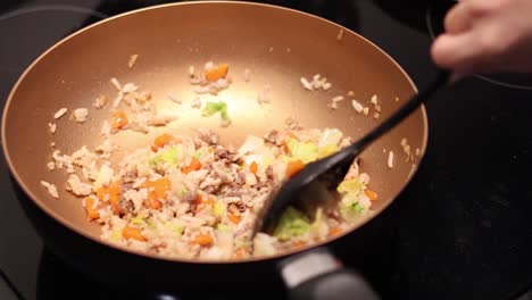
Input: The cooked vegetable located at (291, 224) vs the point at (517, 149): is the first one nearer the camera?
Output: yes
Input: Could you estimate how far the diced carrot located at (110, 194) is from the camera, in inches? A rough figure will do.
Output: It's 23 in away.
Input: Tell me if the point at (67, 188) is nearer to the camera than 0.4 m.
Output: no
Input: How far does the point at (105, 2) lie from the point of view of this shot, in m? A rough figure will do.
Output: Looks like 0.73 m.
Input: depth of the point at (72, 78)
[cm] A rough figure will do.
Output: 61 cm, roughly.
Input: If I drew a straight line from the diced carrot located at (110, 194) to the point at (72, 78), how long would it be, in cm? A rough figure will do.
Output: It's about 9 cm.
